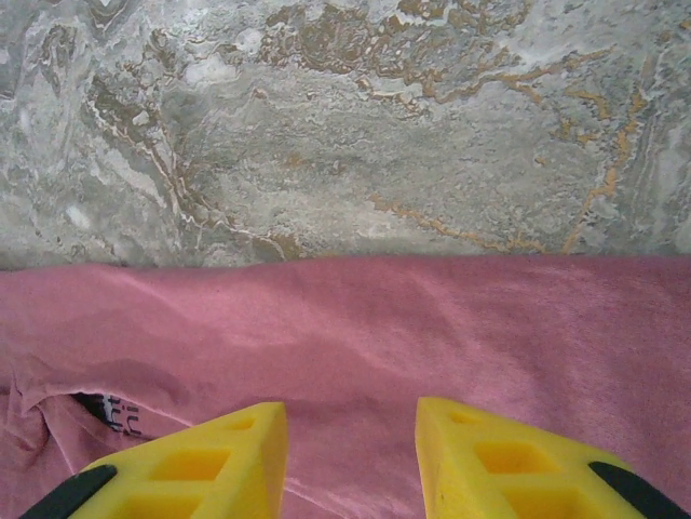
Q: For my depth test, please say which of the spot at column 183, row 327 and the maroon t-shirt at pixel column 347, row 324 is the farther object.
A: It's the spot at column 183, row 327.
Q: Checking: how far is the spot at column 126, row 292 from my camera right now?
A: Depth: 25.3 cm.
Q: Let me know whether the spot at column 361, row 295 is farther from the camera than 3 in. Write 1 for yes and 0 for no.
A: 1
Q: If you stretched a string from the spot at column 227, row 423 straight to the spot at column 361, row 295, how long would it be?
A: It's about 9.4 cm.
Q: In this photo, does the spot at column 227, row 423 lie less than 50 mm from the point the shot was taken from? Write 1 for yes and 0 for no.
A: 0
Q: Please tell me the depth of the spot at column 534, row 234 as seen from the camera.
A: Estimated at 13.9 cm.
